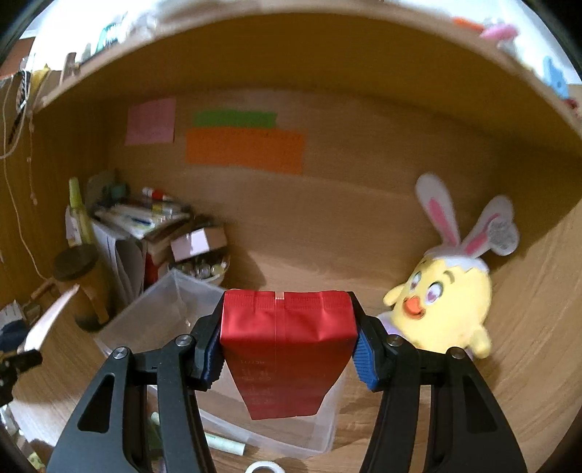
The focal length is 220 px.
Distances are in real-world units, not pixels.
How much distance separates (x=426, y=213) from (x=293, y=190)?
207 millimetres

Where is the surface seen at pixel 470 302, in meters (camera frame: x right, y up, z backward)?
(0.213, -0.070, -0.190)

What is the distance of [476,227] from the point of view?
0.23 meters

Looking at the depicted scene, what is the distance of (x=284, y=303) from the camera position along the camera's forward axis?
94 mm

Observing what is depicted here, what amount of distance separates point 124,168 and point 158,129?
140 millimetres

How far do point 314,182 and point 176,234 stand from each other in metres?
0.22

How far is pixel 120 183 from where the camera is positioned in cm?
40.0

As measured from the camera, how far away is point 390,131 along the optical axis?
265 millimetres

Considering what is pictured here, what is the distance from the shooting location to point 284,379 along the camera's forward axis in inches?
3.80

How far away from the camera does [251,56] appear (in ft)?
0.66

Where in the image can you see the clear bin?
(163, 309)

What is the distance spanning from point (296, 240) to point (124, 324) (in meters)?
0.28

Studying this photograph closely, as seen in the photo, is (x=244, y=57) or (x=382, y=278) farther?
(x=382, y=278)

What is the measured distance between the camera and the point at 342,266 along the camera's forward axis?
368mm

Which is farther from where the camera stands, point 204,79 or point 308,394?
point 204,79

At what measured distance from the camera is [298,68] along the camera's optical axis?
0.22m

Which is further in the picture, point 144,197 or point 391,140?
point 144,197

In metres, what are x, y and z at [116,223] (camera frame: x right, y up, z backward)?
(-0.275, 0.030, -0.284)

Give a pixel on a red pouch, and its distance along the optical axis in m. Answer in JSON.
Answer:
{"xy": [287, 349], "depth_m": 0.083}
